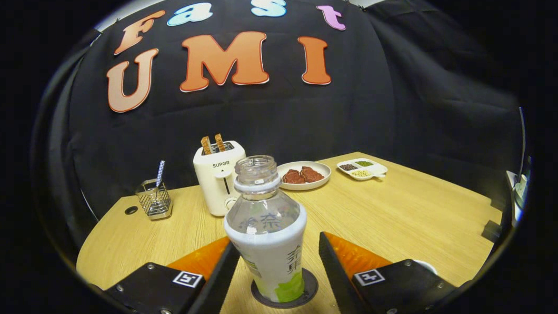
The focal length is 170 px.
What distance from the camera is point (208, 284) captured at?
0.205 ft

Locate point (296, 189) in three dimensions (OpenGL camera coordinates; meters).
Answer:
(0.046, -0.101, -0.454)

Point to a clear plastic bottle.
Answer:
(267,232)

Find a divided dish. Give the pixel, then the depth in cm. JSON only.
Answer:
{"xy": [362, 168], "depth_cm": 53.1}

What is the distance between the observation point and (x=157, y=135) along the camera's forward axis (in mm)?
514

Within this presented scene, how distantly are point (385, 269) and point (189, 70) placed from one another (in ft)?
2.382

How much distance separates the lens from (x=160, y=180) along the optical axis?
1.197 feet

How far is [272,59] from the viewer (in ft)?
1.949

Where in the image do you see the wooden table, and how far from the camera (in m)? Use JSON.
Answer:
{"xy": [412, 215], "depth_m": 0.278}

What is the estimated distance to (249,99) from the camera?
1.983 ft

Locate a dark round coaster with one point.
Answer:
[308, 290]

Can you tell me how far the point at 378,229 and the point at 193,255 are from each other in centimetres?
31.7

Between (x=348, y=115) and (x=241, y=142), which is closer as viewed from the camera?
(x=241, y=142)

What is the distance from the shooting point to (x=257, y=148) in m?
0.659

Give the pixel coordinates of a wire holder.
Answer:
(155,199)

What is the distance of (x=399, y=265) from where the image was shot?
0.061 metres

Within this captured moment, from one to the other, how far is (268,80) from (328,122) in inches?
13.42

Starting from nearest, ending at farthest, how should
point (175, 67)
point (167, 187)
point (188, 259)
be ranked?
point (188, 259) < point (175, 67) < point (167, 187)

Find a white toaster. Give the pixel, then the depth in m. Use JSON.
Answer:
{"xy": [216, 178], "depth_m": 0.317}

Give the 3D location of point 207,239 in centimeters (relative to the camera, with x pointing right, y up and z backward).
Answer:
(-13.9, -17.9, -27.5)

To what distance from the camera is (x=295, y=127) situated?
2.287 feet

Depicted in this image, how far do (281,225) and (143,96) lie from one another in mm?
692

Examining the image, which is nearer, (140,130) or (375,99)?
(140,130)
